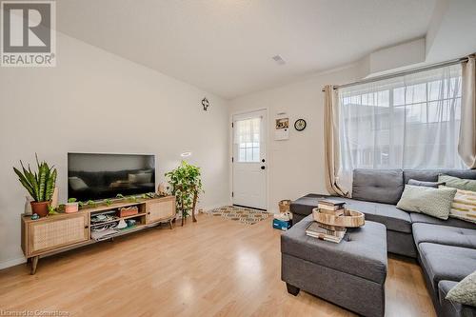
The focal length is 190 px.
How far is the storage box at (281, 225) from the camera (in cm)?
299.4
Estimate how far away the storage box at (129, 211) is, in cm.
256.1
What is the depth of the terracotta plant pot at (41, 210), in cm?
187.7
